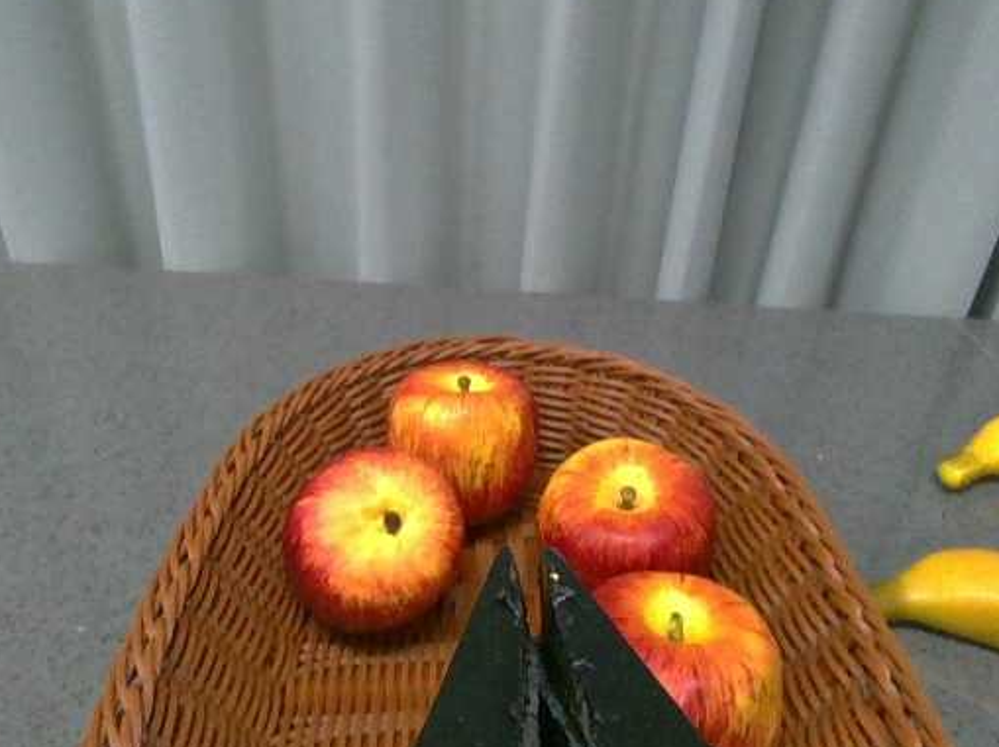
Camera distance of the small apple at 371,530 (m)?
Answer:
0.277 meters.
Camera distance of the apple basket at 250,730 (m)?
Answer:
0.264 meters.
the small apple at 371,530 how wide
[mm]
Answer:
67 millimeters.
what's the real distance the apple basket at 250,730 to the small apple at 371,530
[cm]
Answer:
7.8 centimeters.
